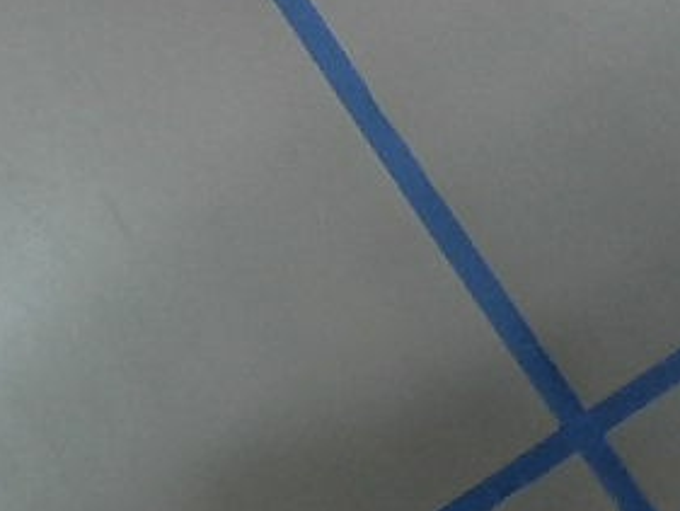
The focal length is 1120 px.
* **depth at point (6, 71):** 36.4 cm
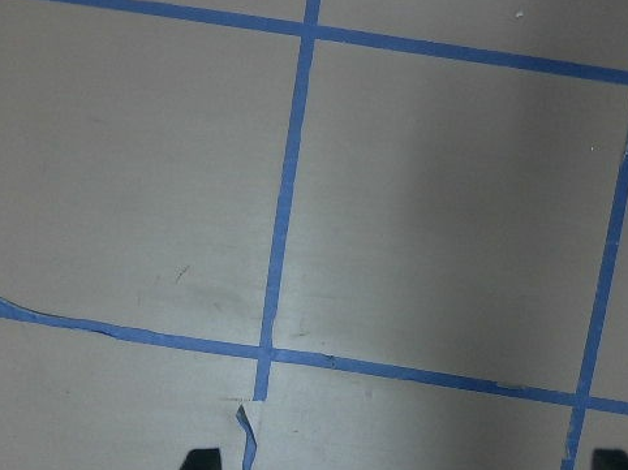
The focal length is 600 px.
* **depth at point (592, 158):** 42.3 cm
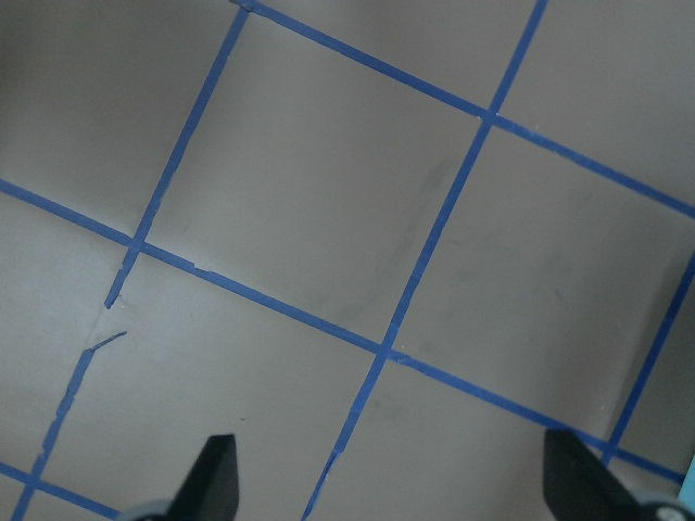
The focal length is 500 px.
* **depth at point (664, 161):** 46.8 cm
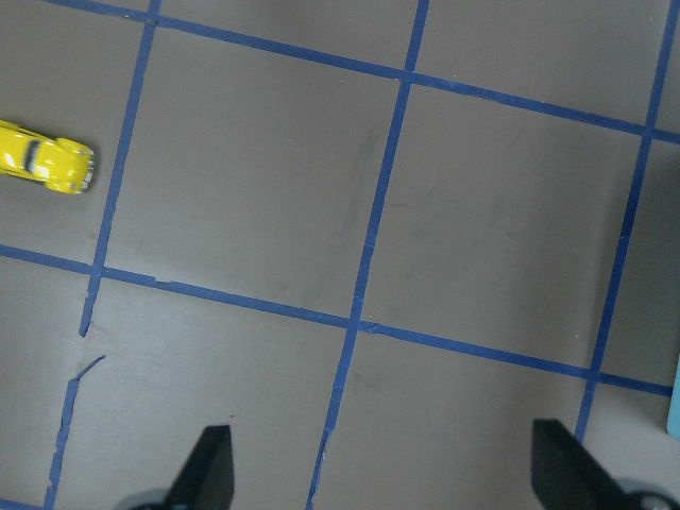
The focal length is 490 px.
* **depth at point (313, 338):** 46.6 cm
